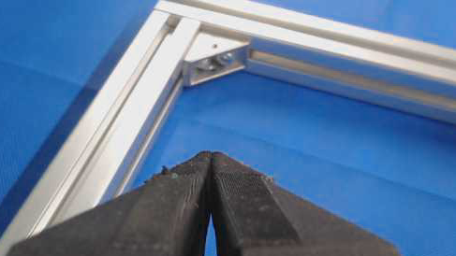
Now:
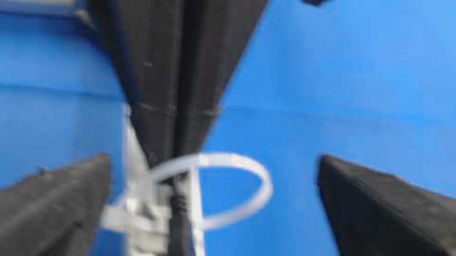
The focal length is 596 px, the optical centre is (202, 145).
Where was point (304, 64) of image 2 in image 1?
out of view
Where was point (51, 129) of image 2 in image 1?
out of view
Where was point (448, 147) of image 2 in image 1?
out of view
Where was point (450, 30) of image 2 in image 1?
out of view
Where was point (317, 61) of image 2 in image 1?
out of view
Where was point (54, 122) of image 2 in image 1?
out of view
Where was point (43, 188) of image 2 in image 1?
on the gripper
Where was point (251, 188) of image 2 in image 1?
out of view
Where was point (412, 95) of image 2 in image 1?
out of view
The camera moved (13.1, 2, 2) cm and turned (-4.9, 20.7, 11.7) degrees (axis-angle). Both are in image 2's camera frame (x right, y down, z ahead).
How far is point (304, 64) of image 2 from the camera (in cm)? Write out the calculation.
Same point in image 1: out of view, so can't triangulate
Estimated depth ≈ 35.3 cm
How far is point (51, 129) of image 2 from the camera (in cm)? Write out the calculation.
Same point in image 1: out of view, so can't triangulate
Estimated depth ≈ 28.4 cm
